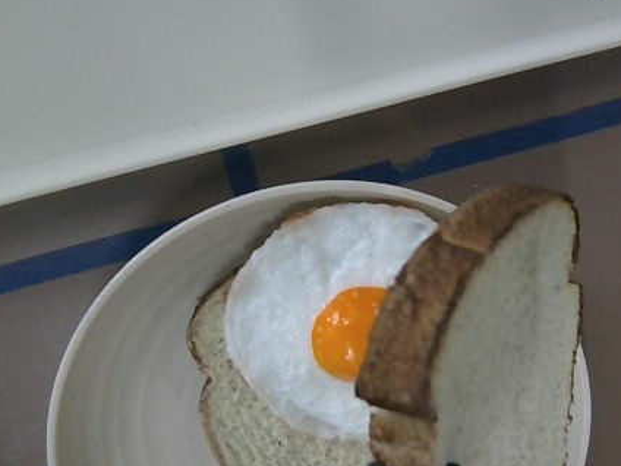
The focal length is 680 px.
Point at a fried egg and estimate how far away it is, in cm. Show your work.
Position in the image: (306, 295)
Endpoints: (280, 416), (350, 203)
Apparent size = √((350 − 280)² + (416 − 203)²) = 224 px
Actual size ≈ 8.1 cm
Depth = focal length × actual size ÷ apparent size = 680 × 8.1 ÷ 224 = 24.6 cm
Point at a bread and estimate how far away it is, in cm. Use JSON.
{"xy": [469, 362], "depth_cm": 14.6}
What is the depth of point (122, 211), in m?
0.243
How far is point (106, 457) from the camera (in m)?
0.251
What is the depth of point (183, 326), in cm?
25.1
